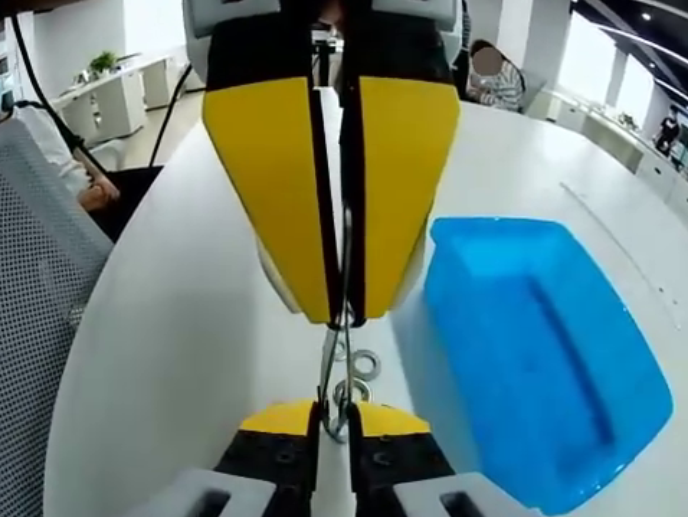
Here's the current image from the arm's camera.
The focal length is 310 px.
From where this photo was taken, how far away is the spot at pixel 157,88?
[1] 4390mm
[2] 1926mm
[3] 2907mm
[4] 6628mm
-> 3
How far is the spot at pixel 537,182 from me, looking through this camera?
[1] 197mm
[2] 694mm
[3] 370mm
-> 3
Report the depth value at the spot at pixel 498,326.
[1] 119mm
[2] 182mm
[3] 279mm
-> 2
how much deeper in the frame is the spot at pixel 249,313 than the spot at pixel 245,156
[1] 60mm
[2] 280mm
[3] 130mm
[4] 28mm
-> 3
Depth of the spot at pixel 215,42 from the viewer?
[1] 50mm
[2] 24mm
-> 1
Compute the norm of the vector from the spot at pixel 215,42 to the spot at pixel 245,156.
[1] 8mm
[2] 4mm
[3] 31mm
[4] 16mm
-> 3
